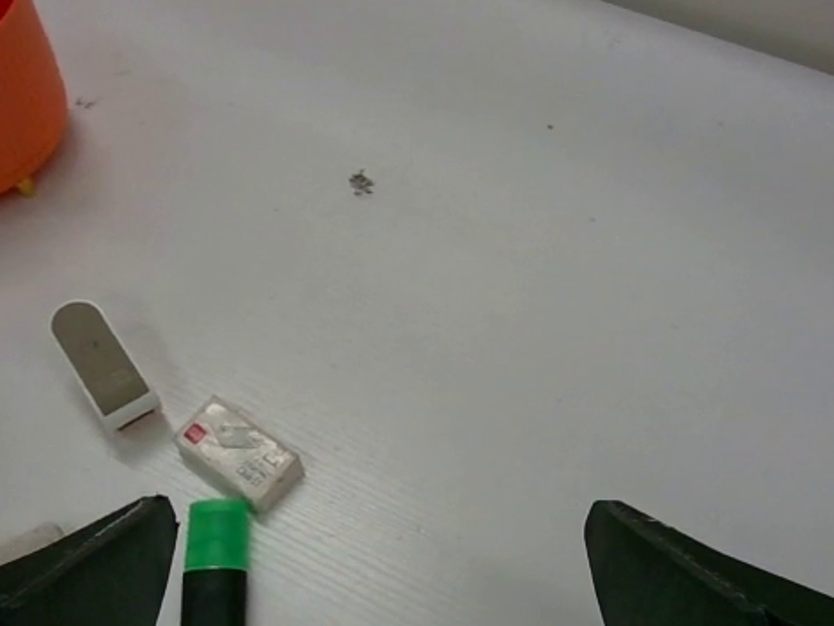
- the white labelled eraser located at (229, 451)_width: 1.3 inches
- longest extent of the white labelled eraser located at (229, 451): 2.2 inches
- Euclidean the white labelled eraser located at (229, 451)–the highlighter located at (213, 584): 2.4 inches
